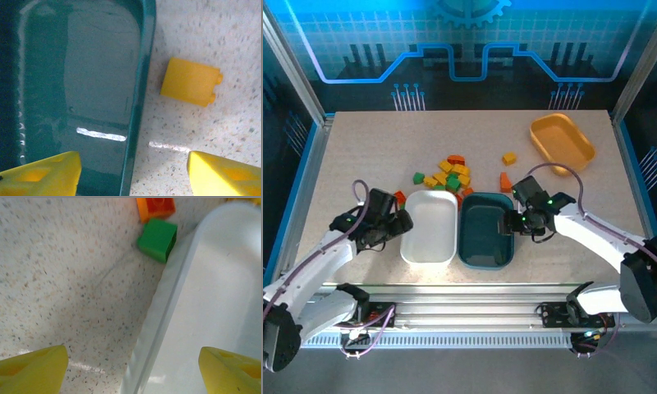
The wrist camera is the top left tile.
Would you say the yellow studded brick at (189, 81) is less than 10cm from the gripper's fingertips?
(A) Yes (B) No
(A) Yes
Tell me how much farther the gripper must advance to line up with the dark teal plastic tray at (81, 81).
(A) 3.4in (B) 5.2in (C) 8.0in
(A) 3.4in
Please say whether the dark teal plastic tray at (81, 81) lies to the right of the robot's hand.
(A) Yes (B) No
(B) No
